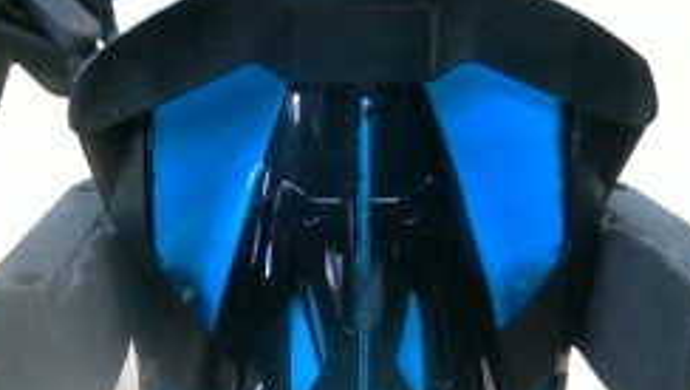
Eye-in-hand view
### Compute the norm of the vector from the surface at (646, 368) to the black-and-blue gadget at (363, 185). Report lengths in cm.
4.0cm

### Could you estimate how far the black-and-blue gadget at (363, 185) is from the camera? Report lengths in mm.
74mm

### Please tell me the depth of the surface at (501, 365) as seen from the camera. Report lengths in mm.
79mm

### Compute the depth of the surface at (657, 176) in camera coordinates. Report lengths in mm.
287mm

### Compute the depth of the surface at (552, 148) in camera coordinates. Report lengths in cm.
7.5cm

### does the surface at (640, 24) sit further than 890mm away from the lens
No

